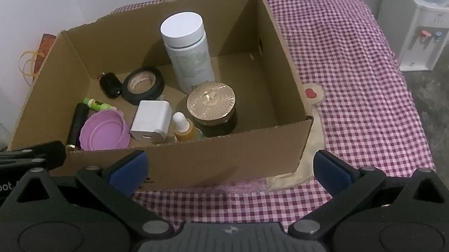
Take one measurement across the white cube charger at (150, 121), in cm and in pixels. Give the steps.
Real size ≈ 5.0 cm
Opposite edges: (146, 140), (156, 100)
Size in pixels = √((156 − 146)² + (140 − 100)²) = 41 px
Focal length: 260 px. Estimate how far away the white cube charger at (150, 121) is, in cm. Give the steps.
Depth = focal length × real size / size in pixels = 260 × 5.0 / 41 = 31.7 cm
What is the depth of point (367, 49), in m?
0.370
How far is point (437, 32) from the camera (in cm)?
73.9
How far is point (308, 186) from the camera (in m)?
0.251
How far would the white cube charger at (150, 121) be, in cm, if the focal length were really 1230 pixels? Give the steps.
Depth = focal length × real size / size in pixels = 1230 × 5.0 / 41 = 150.0 cm
